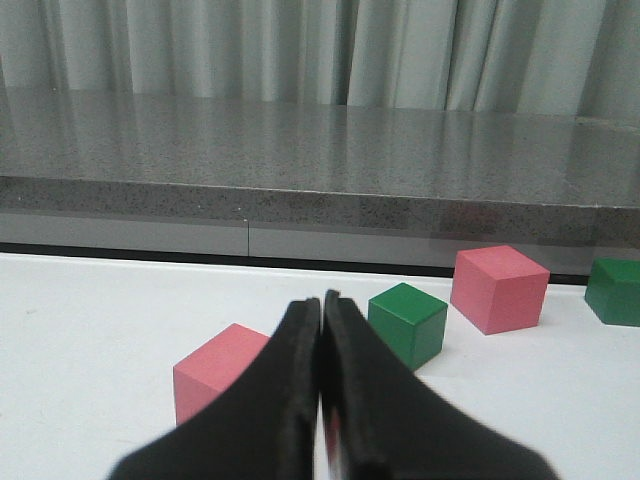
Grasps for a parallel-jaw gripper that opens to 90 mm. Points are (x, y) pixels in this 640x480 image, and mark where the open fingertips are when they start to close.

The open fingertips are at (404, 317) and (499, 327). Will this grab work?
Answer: No

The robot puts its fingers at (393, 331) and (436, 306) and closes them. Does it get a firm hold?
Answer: No

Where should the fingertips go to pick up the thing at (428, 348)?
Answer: [[356, 333], [454, 339]]

